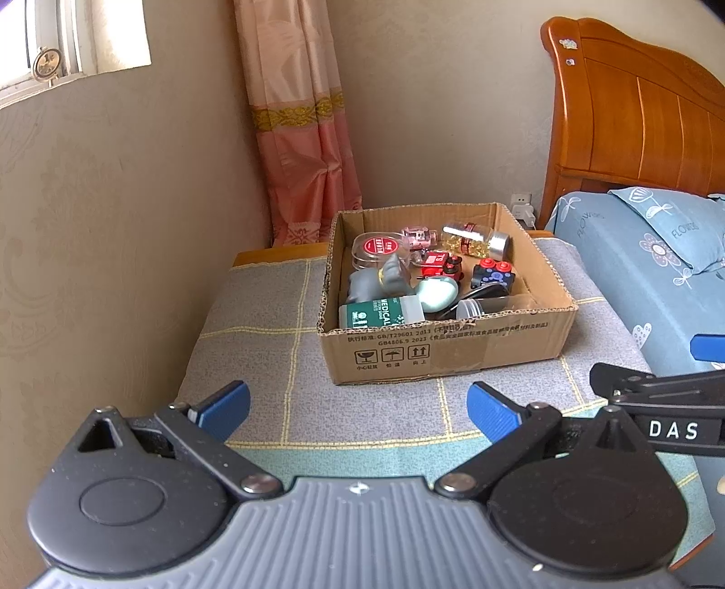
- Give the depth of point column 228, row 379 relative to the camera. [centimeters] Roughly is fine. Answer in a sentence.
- In camera coordinates, point column 228, row 379 has a depth of 35 centimeters.
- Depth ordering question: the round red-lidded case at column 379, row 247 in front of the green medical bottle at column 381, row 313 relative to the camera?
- No.
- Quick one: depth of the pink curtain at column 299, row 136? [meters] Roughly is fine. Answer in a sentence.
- In this image, the depth of the pink curtain at column 299, row 136 is roughly 0.71 meters.
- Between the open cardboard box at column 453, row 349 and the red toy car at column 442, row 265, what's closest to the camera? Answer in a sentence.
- In this photo, of the open cardboard box at column 453, row 349 and the red toy car at column 442, row 265, the one closer to the camera is the open cardboard box.
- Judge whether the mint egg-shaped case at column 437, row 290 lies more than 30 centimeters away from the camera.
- Yes.
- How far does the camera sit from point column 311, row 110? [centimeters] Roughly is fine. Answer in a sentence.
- The estimated depth of point column 311, row 110 from the camera is 67 centimeters.
